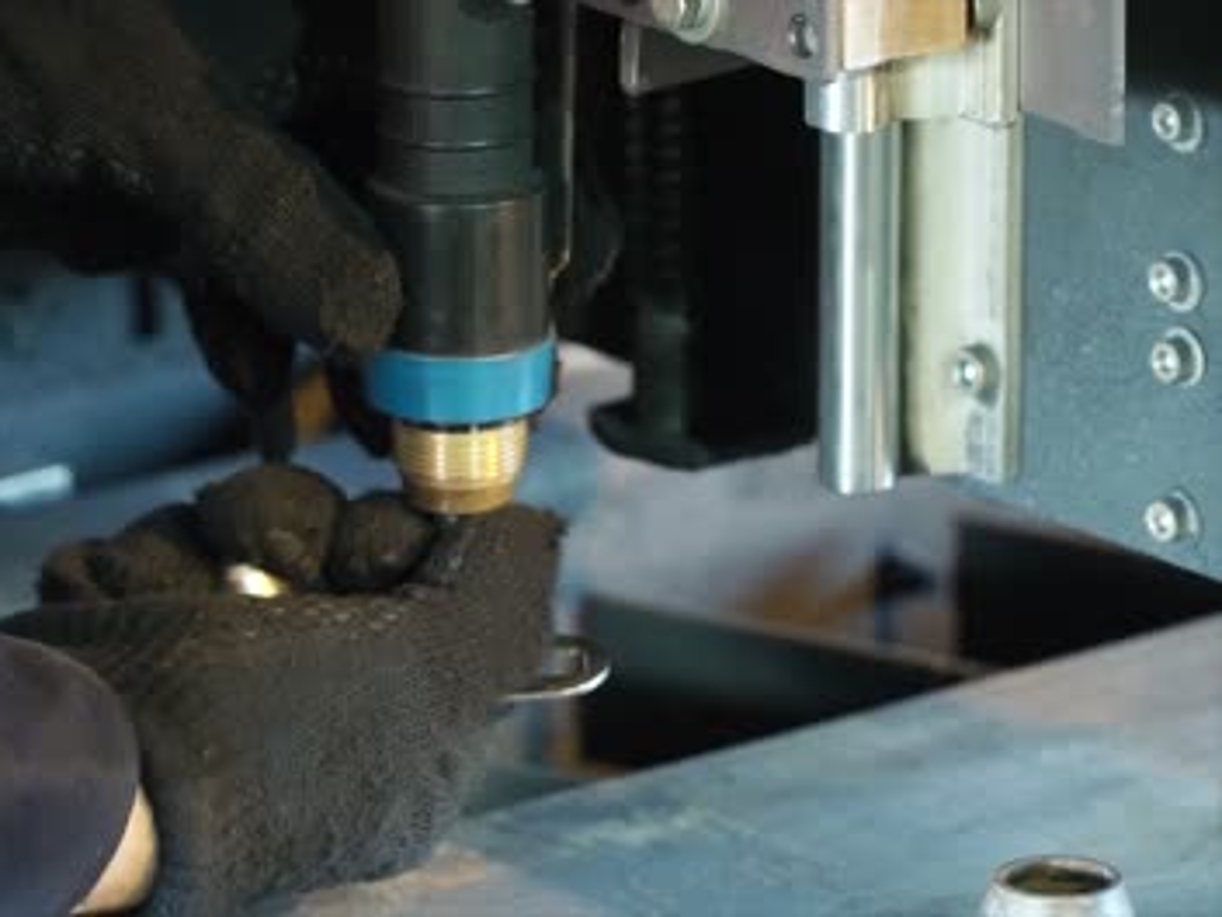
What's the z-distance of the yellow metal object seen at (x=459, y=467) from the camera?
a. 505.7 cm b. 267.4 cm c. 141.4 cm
c. 141.4 cm
